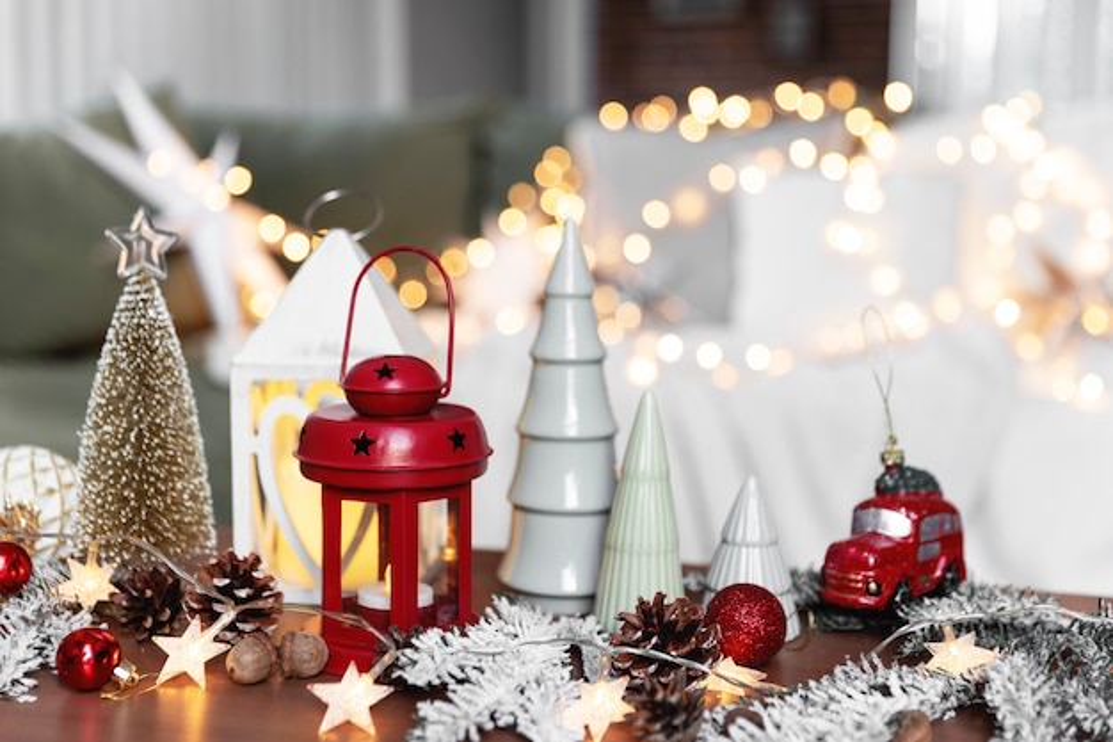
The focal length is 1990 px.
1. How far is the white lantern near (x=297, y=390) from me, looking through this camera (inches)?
46.3
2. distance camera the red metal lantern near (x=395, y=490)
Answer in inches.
39.9
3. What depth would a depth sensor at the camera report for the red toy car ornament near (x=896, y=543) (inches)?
43.4
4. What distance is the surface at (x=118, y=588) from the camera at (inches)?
43.7
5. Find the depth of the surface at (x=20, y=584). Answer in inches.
43.8
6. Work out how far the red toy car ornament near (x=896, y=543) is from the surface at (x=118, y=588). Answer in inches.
17.1
